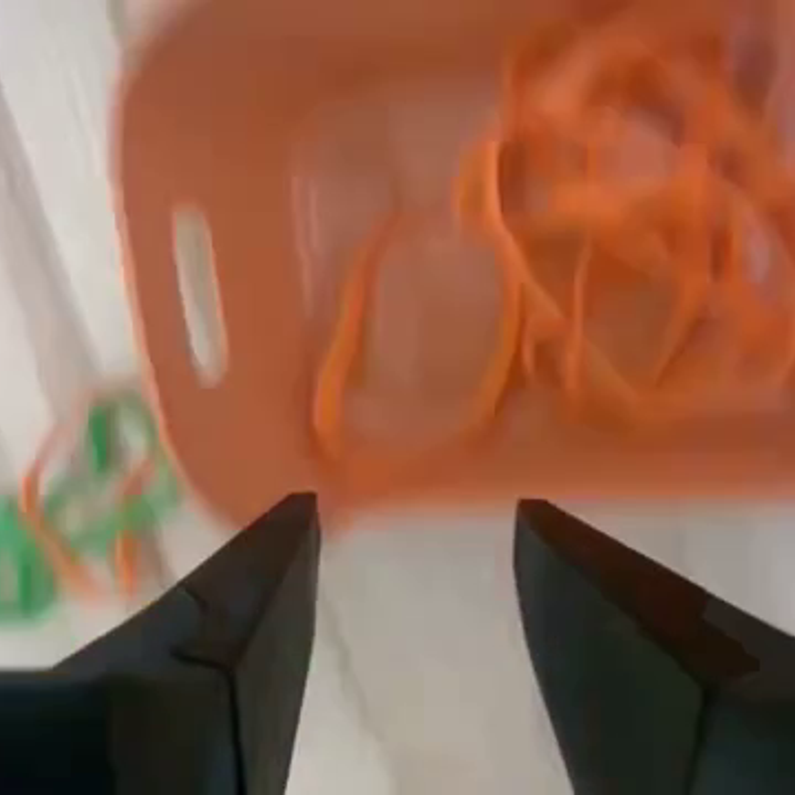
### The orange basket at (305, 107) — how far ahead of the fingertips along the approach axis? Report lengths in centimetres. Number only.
8.3

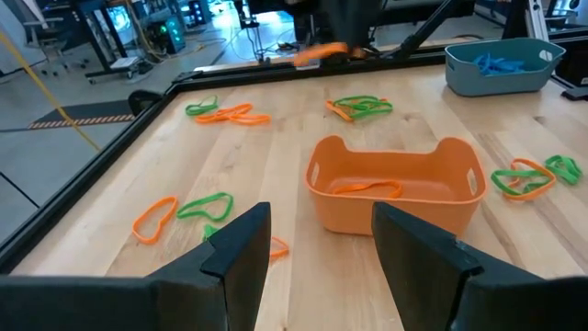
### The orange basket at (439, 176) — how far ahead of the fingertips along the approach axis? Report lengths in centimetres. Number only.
20.1

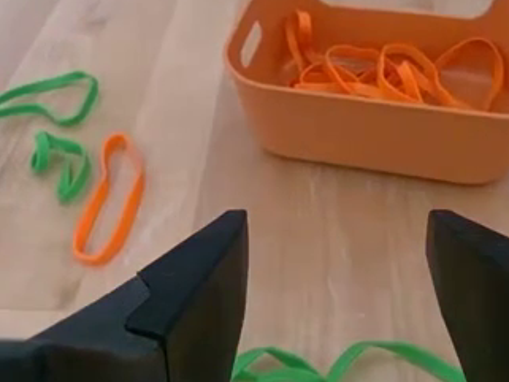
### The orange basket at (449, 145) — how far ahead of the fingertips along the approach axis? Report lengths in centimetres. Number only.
12.1

